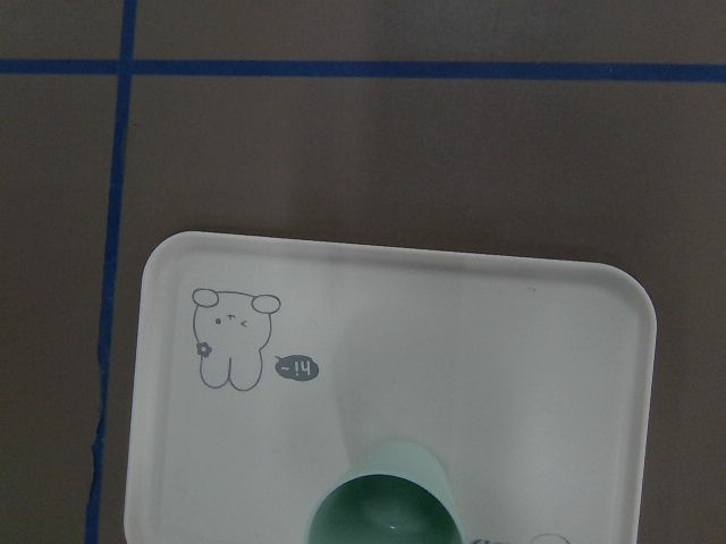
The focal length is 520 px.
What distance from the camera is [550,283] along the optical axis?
1.008 feet

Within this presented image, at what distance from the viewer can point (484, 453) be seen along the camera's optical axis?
314 millimetres

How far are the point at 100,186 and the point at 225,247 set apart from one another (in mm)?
102

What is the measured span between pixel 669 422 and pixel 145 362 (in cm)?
32.4

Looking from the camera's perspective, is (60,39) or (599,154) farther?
(60,39)

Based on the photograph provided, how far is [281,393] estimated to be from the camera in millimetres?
335

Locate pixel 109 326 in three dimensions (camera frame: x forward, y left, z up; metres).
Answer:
(0.357, 0.173, -0.039)

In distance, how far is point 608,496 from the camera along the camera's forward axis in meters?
0.302

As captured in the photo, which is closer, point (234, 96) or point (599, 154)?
point (599, 154)

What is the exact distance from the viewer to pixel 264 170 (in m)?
0.339

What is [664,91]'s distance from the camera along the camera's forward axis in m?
0.300

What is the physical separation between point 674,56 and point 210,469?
0.379 m

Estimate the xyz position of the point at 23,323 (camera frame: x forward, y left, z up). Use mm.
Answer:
(368, 240, -38)

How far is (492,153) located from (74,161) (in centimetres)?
28.2

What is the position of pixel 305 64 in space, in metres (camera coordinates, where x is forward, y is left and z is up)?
(0.334, 0.037, 0.132)

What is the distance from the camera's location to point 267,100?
33.9cm

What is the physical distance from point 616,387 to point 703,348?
0.053m

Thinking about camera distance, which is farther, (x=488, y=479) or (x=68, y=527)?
(x=68, y=527)

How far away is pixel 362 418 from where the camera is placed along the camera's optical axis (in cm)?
32.6

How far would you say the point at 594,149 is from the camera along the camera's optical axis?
1.004 feet

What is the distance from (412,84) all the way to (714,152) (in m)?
0.178
